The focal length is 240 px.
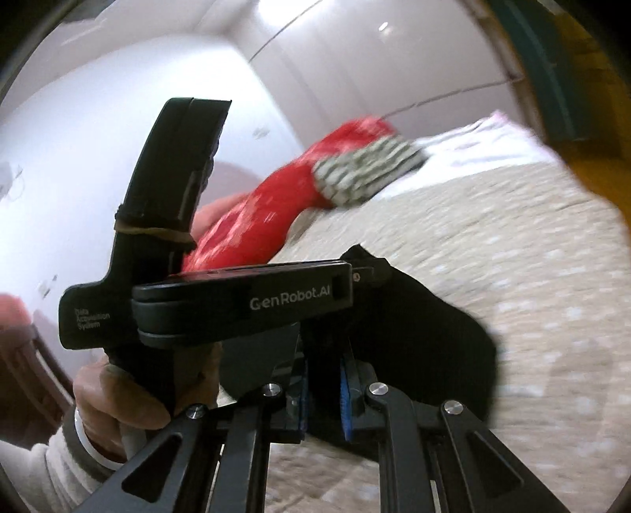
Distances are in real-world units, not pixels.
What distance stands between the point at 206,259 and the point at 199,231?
1.456 feet

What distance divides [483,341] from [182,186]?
0.249 meters

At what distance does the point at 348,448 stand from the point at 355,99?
2367 millimetres

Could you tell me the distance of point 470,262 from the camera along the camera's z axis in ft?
0.926

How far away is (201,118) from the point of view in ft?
0.259

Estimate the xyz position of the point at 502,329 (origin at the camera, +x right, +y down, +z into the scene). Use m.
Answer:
(0.179, 0.047, 0.182)

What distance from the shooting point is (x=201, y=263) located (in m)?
0.767

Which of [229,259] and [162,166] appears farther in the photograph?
[229,259]

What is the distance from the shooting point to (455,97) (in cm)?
126.4

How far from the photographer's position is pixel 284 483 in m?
0.173

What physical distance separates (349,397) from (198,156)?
4.26 inches

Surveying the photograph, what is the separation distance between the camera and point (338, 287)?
93mm

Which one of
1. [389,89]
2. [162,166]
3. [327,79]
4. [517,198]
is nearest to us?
[162,166]

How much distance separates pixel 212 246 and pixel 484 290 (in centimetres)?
81.9

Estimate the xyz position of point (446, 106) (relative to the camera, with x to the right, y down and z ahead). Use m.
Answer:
(1.033, -1.386, 1.363)

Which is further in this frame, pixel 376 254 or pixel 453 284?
pixel 376 254

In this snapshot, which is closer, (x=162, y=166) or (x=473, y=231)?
(x=162, y=166)

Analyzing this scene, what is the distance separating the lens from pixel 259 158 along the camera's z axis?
6.430ft

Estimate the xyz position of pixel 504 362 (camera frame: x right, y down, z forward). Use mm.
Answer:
(163, 72, 157)

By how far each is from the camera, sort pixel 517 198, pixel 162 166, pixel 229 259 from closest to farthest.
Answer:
pixel 162 166
pixel 517 198
pixel 229 259

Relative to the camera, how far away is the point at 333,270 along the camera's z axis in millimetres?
91

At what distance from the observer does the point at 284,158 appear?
7.125 feet

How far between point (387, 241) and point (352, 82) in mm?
2047
